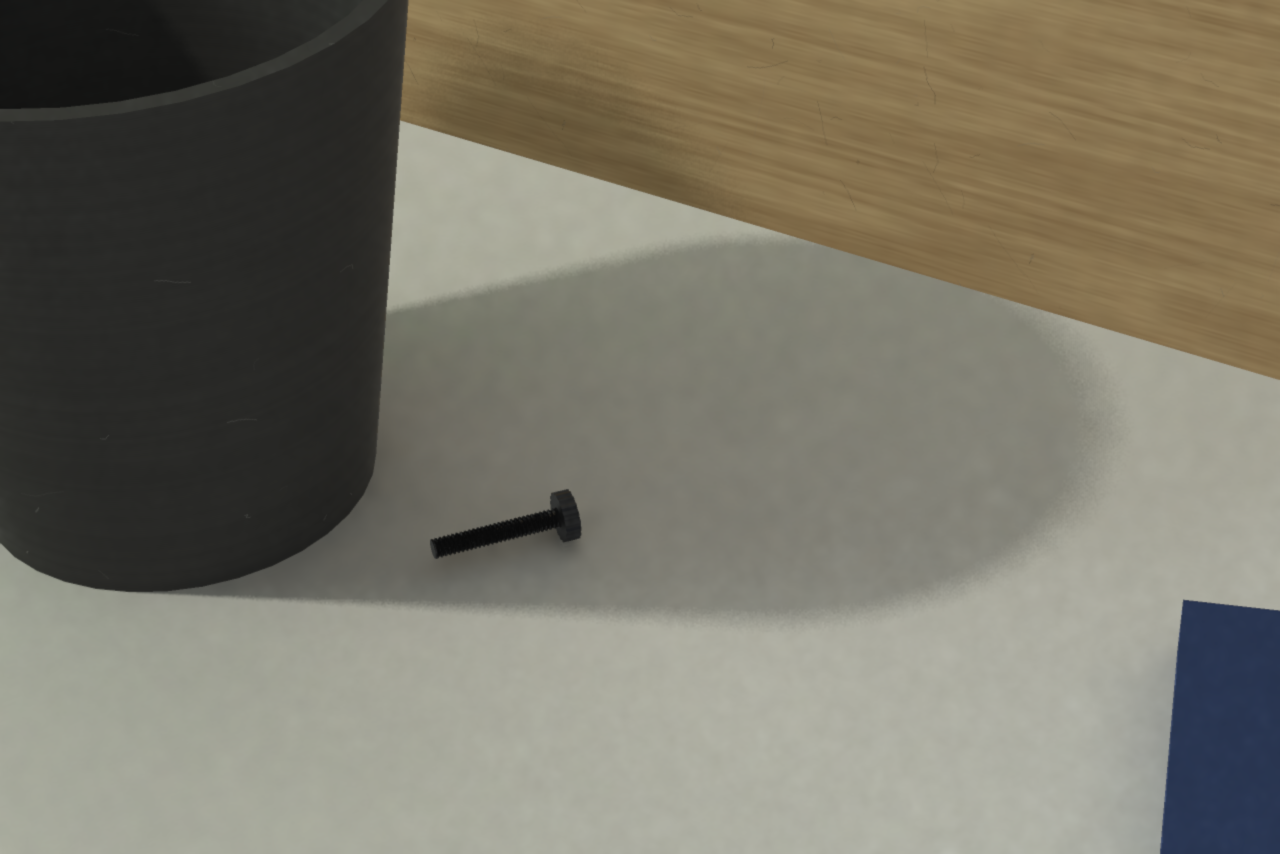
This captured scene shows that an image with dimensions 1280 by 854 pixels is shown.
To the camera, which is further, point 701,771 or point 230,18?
point 230,18

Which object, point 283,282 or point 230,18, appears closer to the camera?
point 283,282

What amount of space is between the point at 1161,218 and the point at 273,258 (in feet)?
1.335

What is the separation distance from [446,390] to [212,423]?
0.062 metres

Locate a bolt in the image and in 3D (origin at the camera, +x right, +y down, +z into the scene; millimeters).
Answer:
[516, 527], at (-17, 14, 357)

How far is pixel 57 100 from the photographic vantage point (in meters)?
0.375

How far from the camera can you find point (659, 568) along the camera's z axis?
1.167ft

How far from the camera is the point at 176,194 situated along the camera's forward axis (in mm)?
310

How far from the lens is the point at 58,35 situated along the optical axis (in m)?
0.372

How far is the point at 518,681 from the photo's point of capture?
33.8cm

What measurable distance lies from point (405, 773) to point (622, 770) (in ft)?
0.090

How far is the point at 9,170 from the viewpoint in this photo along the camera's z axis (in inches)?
11.96

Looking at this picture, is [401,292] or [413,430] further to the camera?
[401,292]

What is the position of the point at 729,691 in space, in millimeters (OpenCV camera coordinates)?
(12, 34, 335)

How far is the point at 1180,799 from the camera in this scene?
304 mm

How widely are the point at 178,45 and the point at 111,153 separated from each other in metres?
0.076

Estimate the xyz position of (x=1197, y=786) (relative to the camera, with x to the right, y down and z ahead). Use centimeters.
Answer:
(6.6, 4.3, 30.5)

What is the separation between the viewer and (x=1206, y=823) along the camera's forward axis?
0.986 feet
